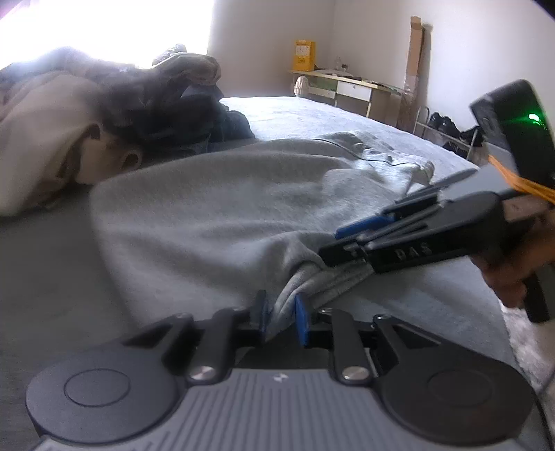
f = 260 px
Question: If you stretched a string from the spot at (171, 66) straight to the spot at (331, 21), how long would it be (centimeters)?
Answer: 249.7 cm

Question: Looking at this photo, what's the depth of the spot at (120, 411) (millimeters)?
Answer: 39 mm

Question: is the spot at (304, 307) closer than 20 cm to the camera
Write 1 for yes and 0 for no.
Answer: 1

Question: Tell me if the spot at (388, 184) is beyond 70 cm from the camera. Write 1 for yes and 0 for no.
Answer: 0

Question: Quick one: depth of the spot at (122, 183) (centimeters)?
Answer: 18.9 cm

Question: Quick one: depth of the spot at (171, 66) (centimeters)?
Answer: 33.2 cm

